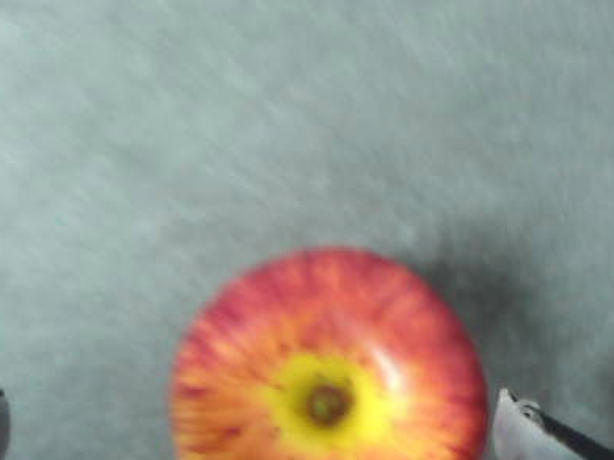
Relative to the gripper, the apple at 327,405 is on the right.
